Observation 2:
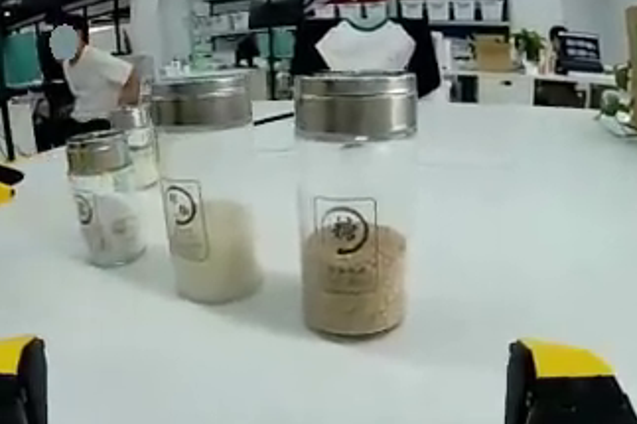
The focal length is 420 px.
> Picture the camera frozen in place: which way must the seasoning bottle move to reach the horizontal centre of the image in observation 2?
right
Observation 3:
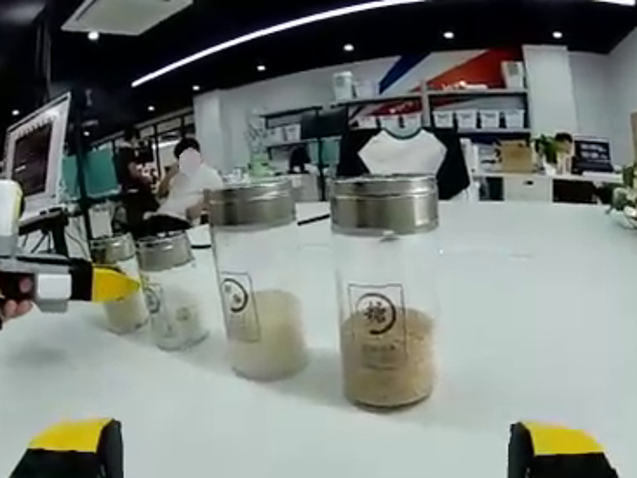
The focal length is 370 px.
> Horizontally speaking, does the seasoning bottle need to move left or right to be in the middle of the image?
right
